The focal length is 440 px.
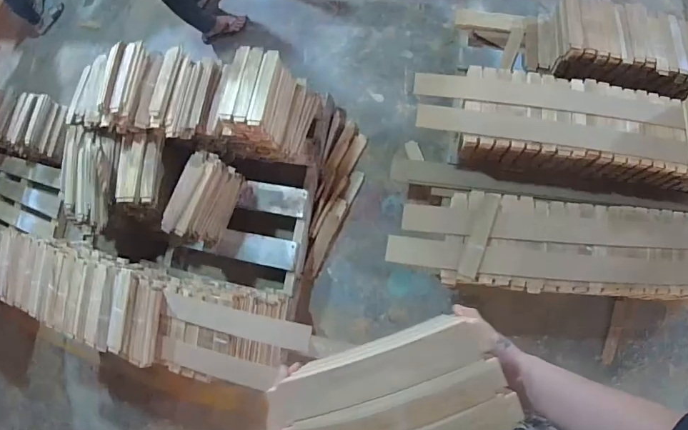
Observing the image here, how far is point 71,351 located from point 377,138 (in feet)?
5.50

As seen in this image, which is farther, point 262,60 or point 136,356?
point 262,60

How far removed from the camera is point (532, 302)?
138.8 cm

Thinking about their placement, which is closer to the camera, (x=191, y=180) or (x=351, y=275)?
(x=191, y=180)

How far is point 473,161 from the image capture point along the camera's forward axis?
4.489ft

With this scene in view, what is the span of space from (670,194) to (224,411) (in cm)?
174.8

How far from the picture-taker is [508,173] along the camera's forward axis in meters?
1.33

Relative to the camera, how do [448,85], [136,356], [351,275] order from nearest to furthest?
1. [136,356]
2. [448,85]
3. [351,275]

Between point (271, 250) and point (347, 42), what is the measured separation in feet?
2.92

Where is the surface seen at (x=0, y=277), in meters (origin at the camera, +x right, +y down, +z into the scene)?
(-1.204, 0.264, 1.187)

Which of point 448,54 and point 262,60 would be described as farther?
point 448,54

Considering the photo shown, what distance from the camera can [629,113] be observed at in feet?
3.68

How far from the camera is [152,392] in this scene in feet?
5.07

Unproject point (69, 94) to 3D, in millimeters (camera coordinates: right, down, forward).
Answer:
(-1527, -614, 2010)

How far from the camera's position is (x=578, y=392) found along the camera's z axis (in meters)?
0.40

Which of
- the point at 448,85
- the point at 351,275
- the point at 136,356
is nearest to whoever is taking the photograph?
the point at 136,356

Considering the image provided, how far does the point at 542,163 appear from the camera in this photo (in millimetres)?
1284

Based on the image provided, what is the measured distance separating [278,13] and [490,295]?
146.7cm

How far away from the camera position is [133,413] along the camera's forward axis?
5.091ft

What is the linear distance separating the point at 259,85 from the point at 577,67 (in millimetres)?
1031

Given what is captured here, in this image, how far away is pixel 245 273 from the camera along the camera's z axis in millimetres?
1711

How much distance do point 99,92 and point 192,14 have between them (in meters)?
0.53

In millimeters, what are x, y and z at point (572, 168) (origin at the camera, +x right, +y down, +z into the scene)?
(729, -133, 1267)
